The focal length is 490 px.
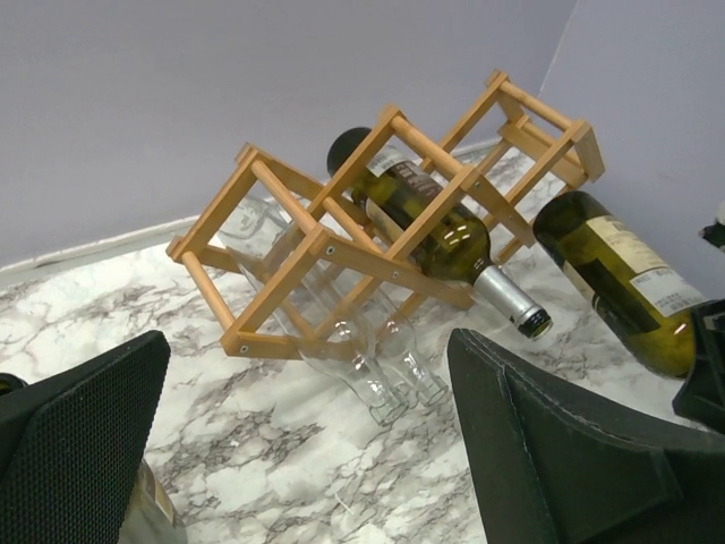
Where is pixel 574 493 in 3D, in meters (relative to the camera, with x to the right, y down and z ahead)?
(0.033, 0.035, 0.079)

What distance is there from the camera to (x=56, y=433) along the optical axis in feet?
0.274

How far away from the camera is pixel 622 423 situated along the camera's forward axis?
0.080 metres

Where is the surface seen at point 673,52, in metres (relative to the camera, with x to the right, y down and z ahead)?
(0.418, -0.295, 0.688)

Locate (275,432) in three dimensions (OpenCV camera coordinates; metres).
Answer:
(-0.089, 0.164, 0.495)

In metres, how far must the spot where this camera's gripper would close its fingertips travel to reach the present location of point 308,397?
0.398

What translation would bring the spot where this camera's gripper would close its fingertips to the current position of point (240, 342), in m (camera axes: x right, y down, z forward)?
(-0.077, 0.034, 0.223)

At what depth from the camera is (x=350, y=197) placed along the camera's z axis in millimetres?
542

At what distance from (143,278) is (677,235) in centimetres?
76.5

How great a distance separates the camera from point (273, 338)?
0.403 m

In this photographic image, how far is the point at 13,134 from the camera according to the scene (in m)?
0.497

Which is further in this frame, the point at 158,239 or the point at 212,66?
the point at 158,239

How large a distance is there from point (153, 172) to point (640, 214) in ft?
2.390

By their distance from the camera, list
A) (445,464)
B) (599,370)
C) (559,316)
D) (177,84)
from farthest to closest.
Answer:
(559,316), (599,370), (177,84), (445,464)

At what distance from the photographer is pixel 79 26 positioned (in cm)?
46.0

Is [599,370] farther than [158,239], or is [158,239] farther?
[158,239]

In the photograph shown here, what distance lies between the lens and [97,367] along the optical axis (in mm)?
103

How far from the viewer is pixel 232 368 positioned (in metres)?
0.538

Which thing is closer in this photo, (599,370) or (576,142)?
(576,142)

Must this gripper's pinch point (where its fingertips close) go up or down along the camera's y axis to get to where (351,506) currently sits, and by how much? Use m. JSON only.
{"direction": "down", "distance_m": 0.200}

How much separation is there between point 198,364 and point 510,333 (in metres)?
0.373

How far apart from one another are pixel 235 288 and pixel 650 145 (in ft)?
2.093

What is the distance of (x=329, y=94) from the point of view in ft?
2.187

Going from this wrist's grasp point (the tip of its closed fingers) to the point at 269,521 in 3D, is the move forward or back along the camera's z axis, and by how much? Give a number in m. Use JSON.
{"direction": "forward", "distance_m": 0.292}

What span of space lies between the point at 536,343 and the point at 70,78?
1.968 ft

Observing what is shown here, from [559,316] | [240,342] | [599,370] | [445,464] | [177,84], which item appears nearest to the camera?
[240,342]

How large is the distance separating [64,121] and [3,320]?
0.241 metres
